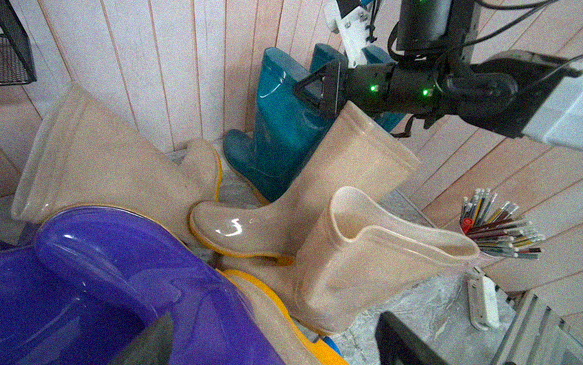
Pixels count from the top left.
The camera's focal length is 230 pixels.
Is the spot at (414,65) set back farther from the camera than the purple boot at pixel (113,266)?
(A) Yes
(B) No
A
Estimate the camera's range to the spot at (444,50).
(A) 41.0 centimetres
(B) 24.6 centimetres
B
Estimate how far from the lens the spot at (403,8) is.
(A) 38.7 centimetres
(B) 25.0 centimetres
B
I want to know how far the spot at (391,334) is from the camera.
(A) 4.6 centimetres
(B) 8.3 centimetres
B
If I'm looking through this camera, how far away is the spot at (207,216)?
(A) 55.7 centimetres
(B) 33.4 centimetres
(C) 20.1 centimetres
B
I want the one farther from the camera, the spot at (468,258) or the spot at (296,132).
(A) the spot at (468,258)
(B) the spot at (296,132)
B
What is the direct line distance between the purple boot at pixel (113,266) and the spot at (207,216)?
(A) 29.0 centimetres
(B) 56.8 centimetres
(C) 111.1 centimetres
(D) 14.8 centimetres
D
